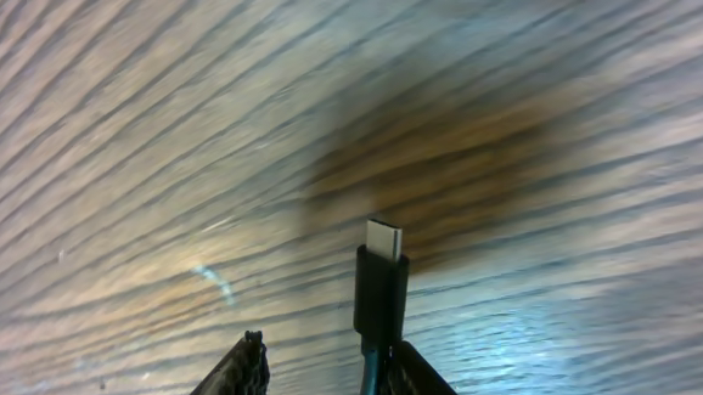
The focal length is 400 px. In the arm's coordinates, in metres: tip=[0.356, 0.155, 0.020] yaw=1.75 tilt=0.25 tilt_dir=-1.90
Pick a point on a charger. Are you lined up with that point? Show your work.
Charger: pixel (382, 286)
Going straight down, the gripper lands at: (349, 316)
Error right in the image ≈ 0.010 m
Error up in the image ≈ 0.015 m
Image right, in the arm's axes = (cos(yaw), sin(yaw)) = (cos(1.75), sin(1.75)) = (-0.178, 0.984)
Image up, in the arm's axes = (-sin(yaw), cos(yaw)) = (-0.984, -0.178)
Move = error right × image right + error up × image up = 0.010 × (-0.178, 0.984) + 0.015 × (-0.984, -0.178) = (-0.017, 0.007) m
New position = tip + move = (0.356, 0.155) + (-0.017, 0.007) = (0.339, 0.162) m
Length of the move = √((-0.017)² + 0.007²) = 0.018 m
Lined up (within 0.02 m)? 0.018 < 0.02, so yes
